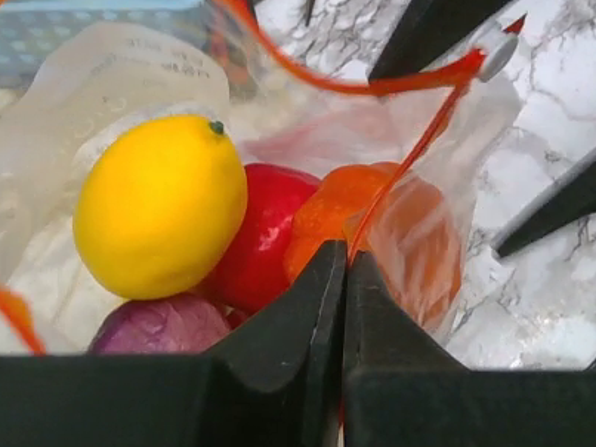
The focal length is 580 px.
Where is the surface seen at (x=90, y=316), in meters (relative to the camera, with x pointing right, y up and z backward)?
(-0.122, -0.055, -0.366)

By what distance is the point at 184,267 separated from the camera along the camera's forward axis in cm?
23.5

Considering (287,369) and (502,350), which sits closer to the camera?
(287,369)

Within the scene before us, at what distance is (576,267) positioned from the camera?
1.296 feet

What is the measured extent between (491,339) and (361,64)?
0.220 m

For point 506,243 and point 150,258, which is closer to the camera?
point 506,243

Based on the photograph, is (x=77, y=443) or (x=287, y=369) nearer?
(x=77, y=443)

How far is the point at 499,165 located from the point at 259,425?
40.1 centimetres

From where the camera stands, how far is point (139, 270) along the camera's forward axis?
0.230 metres

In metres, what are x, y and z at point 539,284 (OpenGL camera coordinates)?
(0.168, -0.043, -0.390)

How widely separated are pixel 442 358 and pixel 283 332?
0.025 metres

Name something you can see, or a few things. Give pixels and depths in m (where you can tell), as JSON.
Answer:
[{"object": "bag", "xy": [114, 68]}, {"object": "food", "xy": [158, 204], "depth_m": 0.222}]

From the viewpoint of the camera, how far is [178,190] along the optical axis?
0.222 meters

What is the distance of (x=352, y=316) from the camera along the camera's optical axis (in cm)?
9.8

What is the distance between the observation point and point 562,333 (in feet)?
1.250

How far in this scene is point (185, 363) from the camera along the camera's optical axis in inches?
1.48

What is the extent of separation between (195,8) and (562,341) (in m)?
0.317

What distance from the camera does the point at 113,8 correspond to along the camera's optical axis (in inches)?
13.17
